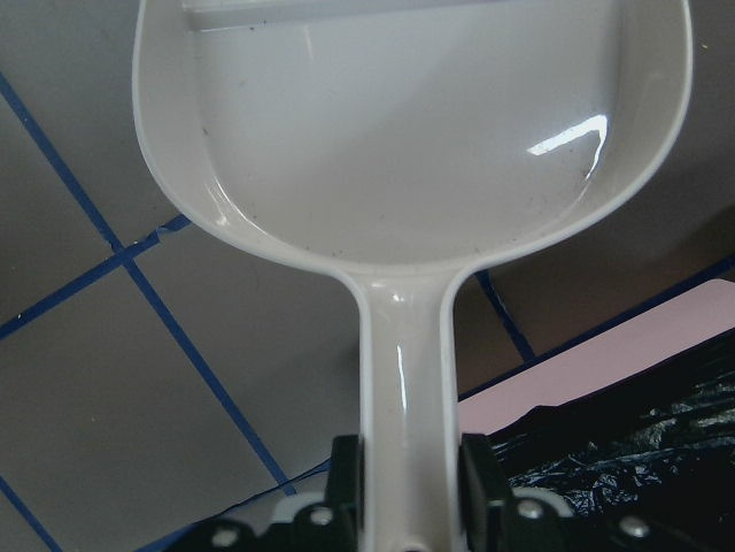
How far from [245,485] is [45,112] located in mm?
343

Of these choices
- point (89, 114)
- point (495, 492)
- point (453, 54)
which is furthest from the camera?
point (89, 114)

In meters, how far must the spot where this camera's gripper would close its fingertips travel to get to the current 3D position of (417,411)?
0.017

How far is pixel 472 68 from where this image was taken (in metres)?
0.236

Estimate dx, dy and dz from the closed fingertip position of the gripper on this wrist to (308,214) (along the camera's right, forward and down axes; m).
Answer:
(-0.039, 0.077, -0.085)

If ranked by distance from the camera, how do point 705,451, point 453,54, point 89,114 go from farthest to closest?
point 89,114, point 705,451, point 453,54

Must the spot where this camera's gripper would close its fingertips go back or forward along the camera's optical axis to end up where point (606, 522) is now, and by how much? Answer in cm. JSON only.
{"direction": "back", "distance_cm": 5.3}

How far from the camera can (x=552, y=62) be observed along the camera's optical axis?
0.764ft

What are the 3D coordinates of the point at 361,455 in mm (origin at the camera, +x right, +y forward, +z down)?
(-2, 152, 51)

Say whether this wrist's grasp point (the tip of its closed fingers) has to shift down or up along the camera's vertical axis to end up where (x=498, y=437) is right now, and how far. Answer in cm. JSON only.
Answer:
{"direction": "down", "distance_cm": 3.8}

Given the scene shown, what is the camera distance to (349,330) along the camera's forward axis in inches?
16.69

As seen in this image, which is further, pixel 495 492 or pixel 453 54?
pixel 453 54

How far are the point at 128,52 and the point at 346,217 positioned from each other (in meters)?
0.262

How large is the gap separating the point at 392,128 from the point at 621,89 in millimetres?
99

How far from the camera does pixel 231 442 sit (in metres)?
0.459

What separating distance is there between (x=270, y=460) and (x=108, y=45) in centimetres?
35.0

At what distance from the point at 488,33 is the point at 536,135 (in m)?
0.049

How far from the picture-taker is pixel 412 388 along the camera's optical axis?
0.546 ft

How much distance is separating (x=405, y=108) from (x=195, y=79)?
98 millimetres

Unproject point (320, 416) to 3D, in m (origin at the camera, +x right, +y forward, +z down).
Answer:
(-0.041, 0.445, 0.117)

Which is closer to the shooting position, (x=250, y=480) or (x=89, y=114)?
(x=89, y=114)

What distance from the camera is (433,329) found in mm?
172

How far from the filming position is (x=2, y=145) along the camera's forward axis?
1.352ft

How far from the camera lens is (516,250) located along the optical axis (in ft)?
0.624

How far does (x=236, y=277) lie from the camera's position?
0.422m

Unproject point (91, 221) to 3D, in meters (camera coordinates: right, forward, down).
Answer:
(-0.220, 0.421, -0.043)
